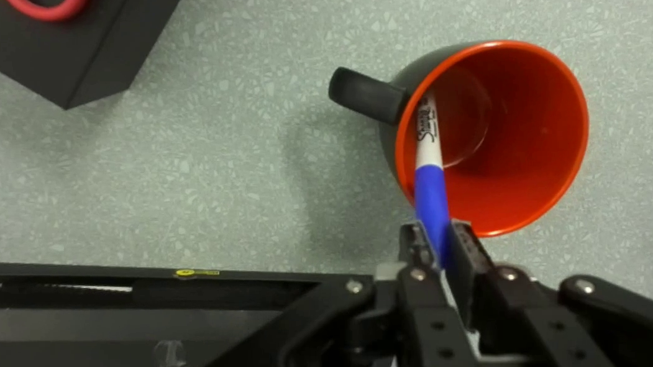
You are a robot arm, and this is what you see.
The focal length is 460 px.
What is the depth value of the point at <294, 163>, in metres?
0.282 m
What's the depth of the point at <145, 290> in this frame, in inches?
10.9 in
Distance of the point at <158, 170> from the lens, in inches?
10.9 in
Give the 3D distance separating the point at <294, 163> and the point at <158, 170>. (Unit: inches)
3.2 in
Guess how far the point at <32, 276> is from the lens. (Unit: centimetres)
27.4 cm
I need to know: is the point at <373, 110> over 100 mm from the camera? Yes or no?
yes
